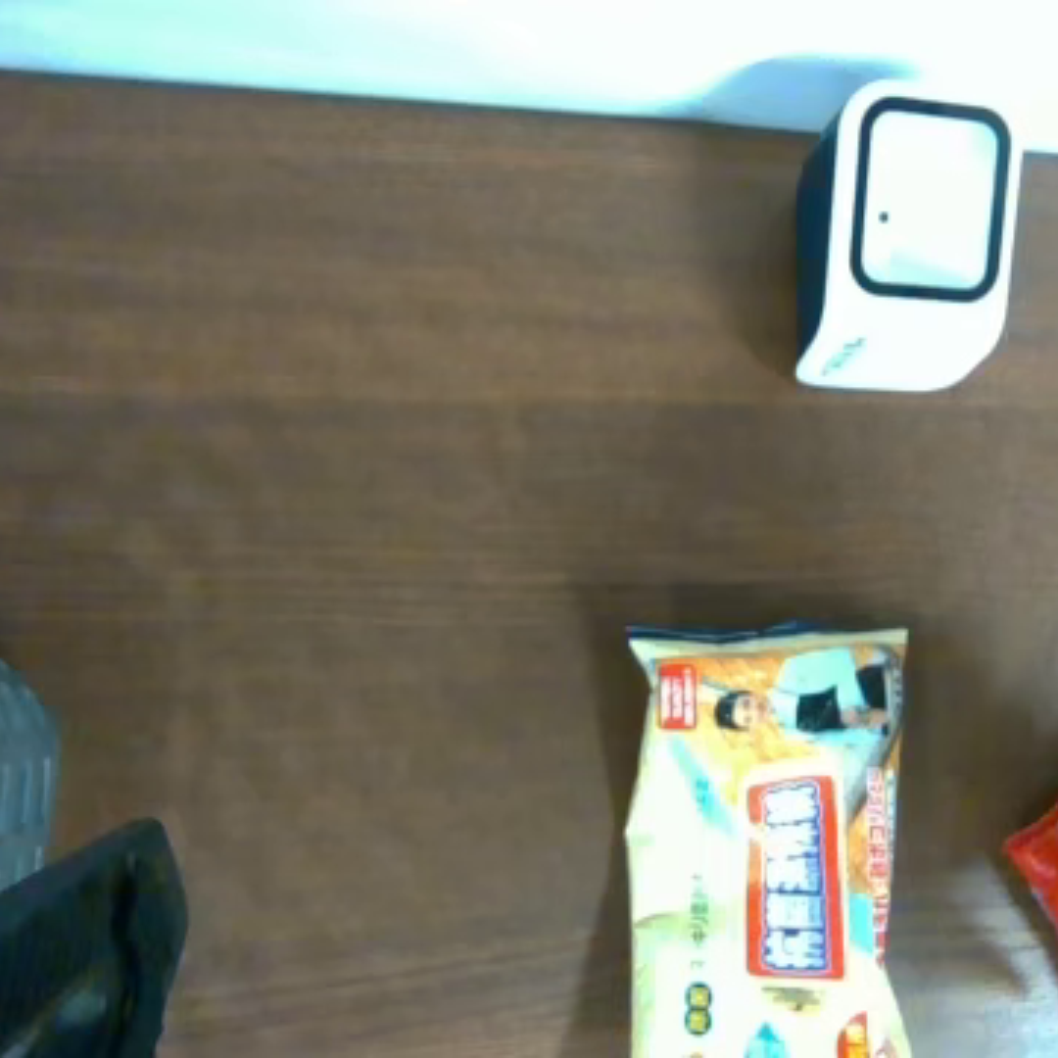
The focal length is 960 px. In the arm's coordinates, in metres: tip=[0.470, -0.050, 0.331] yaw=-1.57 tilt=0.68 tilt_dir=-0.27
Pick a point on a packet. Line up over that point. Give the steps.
Packet: at (762, 809)
Going straight down, the gripper lands at: (493, 751)
Gap right in the picture ~ 0.115 m
Gap up in the picture ~ -0.023 m
Picture right, in the arm's axes = (cos(yaw), sin(yaw)) = (cos(-1.57), sin(-1.57)) = (0.001, -1.000)
Picture up, in the arm's axes = (-sin(yaw), cos(yaw)) = (1.000, 0.001)
Move = gap right * picture right + gap up * picture up = 0.115 * (0.001, -1.000) + (-0.023) * (1.000, 0.001) = (-0.023, -0.115) m
Target = tip + move = (0.470, -0.050) + (-0.023, -0.115) = (0.447, -0.165) m
Distance to move = sqrt((-0.023)**2 + (-0.115)**2) = 0.117 m
Lined up before moving (within 0.02 m)? 0.117 >= 0.02, so no
